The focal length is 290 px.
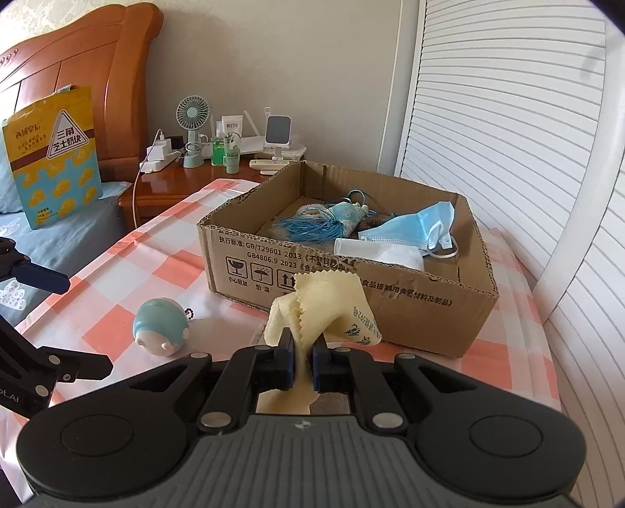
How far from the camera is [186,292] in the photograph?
28.6 centimetres

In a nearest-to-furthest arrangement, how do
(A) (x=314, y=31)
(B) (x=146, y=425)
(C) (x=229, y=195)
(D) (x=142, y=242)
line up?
(B) (x=146, y=425)
(D) (x=142, y=242)
(C) (x=229, y=195)
(A) (x=314, y=31)

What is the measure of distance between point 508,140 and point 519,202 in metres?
0.122

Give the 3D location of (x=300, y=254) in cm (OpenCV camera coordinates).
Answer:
(-0.2, -1.0, 22.0)

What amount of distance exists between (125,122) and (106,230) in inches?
13.56

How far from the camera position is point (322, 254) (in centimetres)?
21.5

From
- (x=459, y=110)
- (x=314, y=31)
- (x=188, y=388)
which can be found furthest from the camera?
(x=314, y=31)

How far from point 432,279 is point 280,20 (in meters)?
0.968

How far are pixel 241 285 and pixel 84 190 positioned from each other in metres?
0.647

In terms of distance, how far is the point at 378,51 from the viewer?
75.6 centimetres

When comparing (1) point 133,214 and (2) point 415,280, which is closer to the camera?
(2) point 415,280

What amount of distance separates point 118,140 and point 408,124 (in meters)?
0.929

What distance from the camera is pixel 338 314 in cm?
13.3

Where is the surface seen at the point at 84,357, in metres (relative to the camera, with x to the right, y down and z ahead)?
(-0.127, 0.052, 0.129)

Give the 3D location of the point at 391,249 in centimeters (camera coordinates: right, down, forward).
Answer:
(9.7, -2.1, 31.1)

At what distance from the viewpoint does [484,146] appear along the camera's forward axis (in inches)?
19.08

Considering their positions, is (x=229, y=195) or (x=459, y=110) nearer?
(x=229, y=195)

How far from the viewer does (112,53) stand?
0.567m

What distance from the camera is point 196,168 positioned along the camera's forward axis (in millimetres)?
769

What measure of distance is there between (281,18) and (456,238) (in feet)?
2.899

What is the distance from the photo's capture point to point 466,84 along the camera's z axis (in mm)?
505

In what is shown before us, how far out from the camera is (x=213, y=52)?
0.743m
